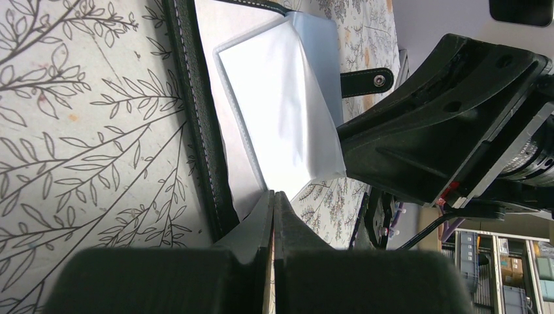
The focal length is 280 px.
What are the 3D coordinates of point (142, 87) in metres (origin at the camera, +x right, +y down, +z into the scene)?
(-0.046, -0.024, 0.095)

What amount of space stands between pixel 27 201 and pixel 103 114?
3.0cm

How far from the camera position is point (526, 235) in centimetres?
335.4

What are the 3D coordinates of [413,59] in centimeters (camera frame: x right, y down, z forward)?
(27.2, -20.3, 56.2)

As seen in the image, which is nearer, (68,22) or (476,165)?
(68,22)

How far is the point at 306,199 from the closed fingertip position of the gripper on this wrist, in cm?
5.4

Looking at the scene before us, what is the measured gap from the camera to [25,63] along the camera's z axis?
6.9 cm

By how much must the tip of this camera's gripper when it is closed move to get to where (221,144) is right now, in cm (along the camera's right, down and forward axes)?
(-2.2, -2.5, -2.8)

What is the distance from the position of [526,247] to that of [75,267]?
462.6 centimetres

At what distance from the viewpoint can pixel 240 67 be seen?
0.129m

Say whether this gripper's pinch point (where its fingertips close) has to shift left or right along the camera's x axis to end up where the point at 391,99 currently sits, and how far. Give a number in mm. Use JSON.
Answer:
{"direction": "right", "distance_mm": 76}

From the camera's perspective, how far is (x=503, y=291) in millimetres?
3206

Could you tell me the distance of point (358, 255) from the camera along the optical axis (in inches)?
1.30

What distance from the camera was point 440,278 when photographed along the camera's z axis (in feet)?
0.102

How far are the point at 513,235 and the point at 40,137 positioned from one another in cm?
459.0

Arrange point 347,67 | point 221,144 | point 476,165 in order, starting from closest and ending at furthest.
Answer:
1. point 221,144
2. point 476,165
3. point 347,67

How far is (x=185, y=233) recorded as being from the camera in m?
0.110

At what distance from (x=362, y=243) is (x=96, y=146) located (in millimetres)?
279

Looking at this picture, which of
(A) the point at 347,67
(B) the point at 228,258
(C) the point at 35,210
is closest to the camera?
(B) the point at 228,258

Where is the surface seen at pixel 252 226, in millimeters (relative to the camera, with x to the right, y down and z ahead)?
(-9, 22, 95)

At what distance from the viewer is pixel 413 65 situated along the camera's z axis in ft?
1.875

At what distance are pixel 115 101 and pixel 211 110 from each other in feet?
0.120

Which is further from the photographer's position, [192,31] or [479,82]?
[479,82]

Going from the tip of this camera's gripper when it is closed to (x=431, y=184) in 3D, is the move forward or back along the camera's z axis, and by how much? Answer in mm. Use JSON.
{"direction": "forward", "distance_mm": 26}

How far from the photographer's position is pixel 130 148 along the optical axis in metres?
0.091

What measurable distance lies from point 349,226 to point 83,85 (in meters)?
0.245

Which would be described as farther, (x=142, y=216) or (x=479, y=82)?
(x=479, y=82)
